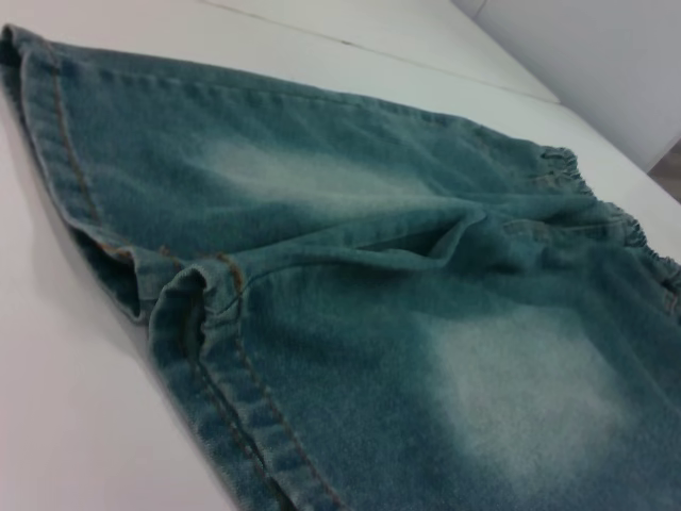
How far off is the surface at <338, 265> from whoever took this picture?
a. 301 mm
b. 207 mm
c. 143 mm
d. 438 mm
a

Between the surface at <670, 402> and the surface at <71, 214>, which is further from where the shot was taken?
a. the surface at <670, 402>
b. the surface at <71, 214>
a

Report the point-to-point distance between the surface at <670, 402> and the surface at <138, 114>.
a. 355 mm
b. 563 mm
c. 142 mm
d. 224 mm
a

Is the surface at <453, 315> at less than 700 mm from the camera?
a. Yes
b. No
a

I need to know: is the surface at <252, 411> over 300 mm from the camera?
a. No
b. Yes
a

Which sits further from the lens, the surface at <276, 37> or the surface at <138, 114>?
a. the surface at <276, 37>
b. the surface at <138, 114>
a

